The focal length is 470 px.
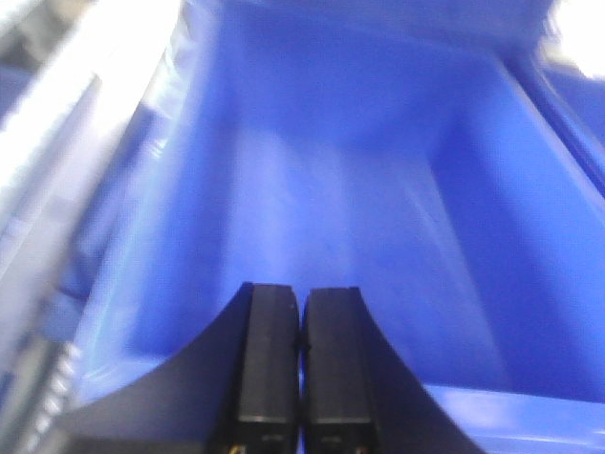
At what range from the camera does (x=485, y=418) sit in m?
0.230

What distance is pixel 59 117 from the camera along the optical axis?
0.577 m

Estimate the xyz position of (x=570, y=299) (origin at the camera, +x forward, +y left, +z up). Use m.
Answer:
(0.386, -0.211, -0.057)

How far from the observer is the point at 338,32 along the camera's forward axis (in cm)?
53.6

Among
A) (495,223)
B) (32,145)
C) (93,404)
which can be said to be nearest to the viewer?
(93,404)

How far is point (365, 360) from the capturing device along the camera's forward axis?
0.090 metres

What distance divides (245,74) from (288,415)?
0.530 meters

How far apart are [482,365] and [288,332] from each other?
39.5cm

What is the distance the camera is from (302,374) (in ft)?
0.299

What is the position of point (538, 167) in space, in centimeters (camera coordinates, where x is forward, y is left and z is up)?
(44.3, -21.7, 5.5)

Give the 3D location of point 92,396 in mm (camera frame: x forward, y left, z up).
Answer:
(190, 83, -67)

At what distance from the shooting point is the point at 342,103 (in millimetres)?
597

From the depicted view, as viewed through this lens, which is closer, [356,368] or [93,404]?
[93,404]

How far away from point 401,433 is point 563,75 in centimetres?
67.8

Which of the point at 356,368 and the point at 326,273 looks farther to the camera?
the point at 326,273

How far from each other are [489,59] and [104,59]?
0.525m

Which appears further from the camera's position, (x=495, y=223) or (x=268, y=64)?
(x=268, y=64)

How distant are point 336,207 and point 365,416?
1.586 ft

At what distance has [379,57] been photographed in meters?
0.558

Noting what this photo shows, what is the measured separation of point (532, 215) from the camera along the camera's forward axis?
44.2 cm

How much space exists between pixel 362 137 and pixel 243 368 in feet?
1.874

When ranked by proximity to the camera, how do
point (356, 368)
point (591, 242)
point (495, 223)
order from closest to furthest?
point (356, 368) → point (591, 242) → point (495, 223)

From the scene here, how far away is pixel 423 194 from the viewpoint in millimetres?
611
